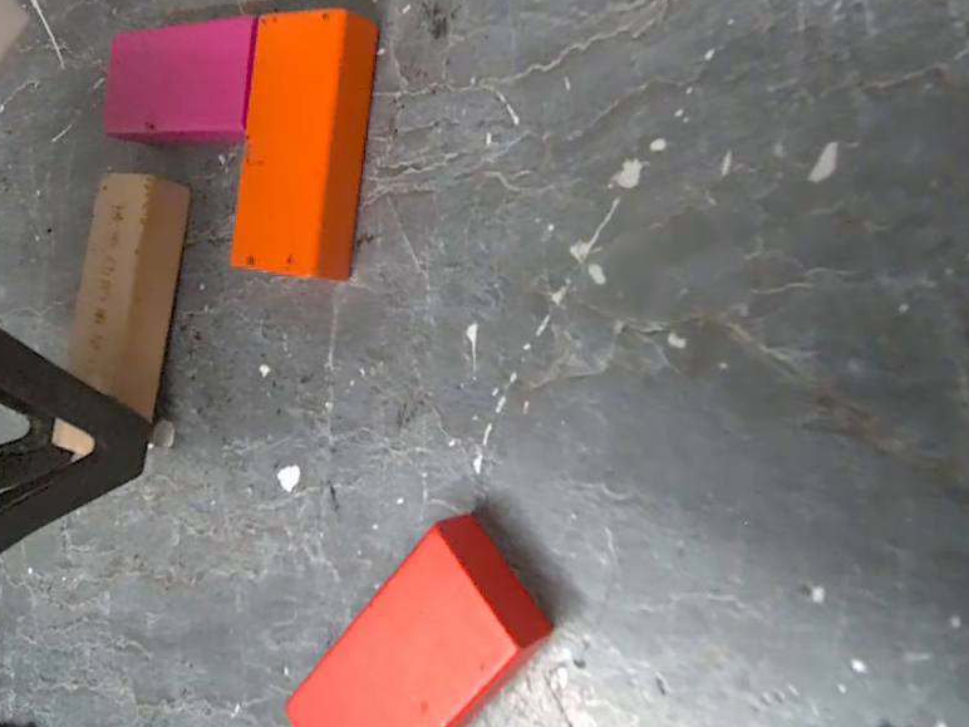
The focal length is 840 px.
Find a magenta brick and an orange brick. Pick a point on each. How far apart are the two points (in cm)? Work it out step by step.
Magenta brick: pixel (178, 73), depth ≈ 22.9 cm
Orange brick: pixel (313, 68), depth ≈ 20.3 cm
Offset in the image plane ≈ 4.2 cm
Depth offset = 22.9 - 20.3 = 2.6 cm
Straight-line distance = sqrt(offset in the image plane^2 + depth offset^2) = sqrt(4.2^2 + 2.6^2) = 4.9 cm
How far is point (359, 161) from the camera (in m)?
0.209
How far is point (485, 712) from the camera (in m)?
0.182
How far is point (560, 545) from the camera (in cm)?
17.5
